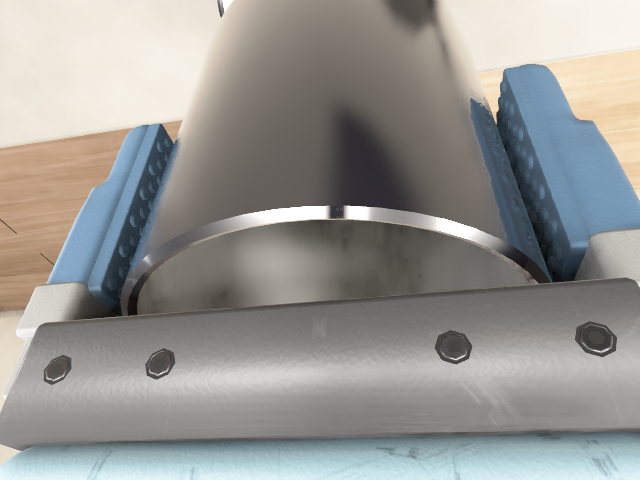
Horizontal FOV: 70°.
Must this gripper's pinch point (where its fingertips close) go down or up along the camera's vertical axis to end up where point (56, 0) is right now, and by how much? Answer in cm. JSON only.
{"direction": "up", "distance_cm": 15.5}

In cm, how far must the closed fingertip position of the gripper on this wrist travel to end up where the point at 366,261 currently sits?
4.4

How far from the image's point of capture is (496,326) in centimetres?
6.2

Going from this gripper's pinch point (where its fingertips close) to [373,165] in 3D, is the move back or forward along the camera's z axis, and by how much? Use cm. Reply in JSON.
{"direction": "back", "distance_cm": 6.1}

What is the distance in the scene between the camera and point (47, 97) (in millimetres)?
413

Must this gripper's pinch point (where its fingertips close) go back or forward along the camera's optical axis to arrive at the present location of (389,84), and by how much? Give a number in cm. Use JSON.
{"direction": "back", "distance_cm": 4.7}

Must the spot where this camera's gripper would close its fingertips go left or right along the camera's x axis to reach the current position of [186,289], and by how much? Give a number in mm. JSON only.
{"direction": "left", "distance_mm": 39}

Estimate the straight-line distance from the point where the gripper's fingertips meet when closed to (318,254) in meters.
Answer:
0.043

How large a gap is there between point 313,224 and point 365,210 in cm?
10.4

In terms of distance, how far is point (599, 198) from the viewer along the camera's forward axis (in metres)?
0.078

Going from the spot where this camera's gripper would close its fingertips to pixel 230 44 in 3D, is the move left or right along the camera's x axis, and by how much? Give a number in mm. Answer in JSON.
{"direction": "left", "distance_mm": 25}

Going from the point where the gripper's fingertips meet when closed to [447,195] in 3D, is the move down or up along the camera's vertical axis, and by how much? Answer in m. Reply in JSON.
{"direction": "down", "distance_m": 0.018}

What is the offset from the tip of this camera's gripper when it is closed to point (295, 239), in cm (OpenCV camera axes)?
(-1.3, 2.5, 3.2)

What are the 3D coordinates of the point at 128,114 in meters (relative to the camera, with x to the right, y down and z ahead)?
(-0.179, -0.117, 0.426)

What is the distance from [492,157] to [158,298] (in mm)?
78

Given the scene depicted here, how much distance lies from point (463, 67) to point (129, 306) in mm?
87

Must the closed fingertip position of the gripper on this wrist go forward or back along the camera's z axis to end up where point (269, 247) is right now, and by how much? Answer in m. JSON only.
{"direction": "forward", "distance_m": 0.025}

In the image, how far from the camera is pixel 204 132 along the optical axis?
86mm

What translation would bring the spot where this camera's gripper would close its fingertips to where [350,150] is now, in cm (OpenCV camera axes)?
(0.1, 1.1, -5.9)

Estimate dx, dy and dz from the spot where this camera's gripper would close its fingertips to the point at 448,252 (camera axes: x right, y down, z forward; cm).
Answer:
(3.5, 2.9, 0.8)
